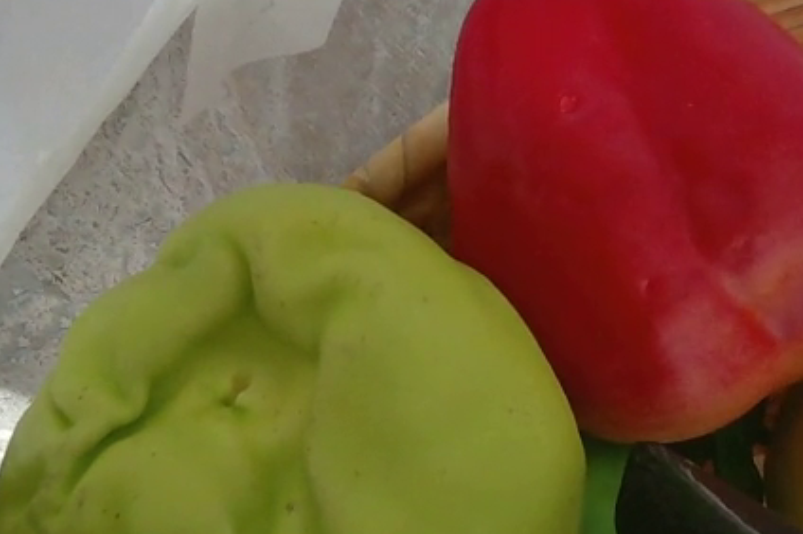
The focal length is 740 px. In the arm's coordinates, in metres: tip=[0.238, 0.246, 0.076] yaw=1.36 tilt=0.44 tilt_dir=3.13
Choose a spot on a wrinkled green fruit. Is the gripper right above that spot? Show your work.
Wrinkled green fruit: pixel (288, 461)
Spot straight below the gripper: (310, 485)
Gap right in the picture ≈ -0.001 m
Gap up in the picture ≈ 0.009 m
Picture right, in the arm's axes = (cos(yaw), sin(yaw)) = (cos(1.36), sin(1.36)) = (0.209, 0.978)
Picture up, in the arm's axes = (-sin(yaw), cos(yaw)) = (-0.978, 0.209)
Move = gap right × picture right + gap up × picture up = -0.001 × (0.209, 0.978) + 0.009 × (-0.978, 0.209) = (-0.009, 0.001) m
Goal = tip + move = (0.238, 0.246) + (-0.009, 0.001) = (0.229, 0.247) m
Distance to move = √((-0.009)² + 0.001²) = 0.009 m
Lined up (within 0.02 m)? 0.009 < 0.02, so yes
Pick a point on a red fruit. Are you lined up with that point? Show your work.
Red fruit: pixel (650, 175)
Spot straight below the gripper: (310, 485)
Gap right in the picture ≈ 0.042 m
Gap up in the picture ≈ 0.040 m
Picture right, in the arm's axes = (cos(yaw), sin(yaw)) = (cos(1.36), sin(1.36)) = (0.209, 0.978)
Picture up, in the arm's axes = (-sin(yaw), cos(yaw)) = (-0.978, 0.209)
Move = gap right × picture right + gap up × picture up = 0.042 × (0.209, 0.978) + 0.040 × (-0.978, 0.209) = (-0.030, 0.049) m
Goal = tip + move = (0.238, 0.246) + (-0.030, 0.049) = (0.208, 0.295) m
Distance to move = √((-0.030)² + 0.049²) = 0.057 m
Lined up (within 0.02 m)? 0.057 ≥ 0.02, so no
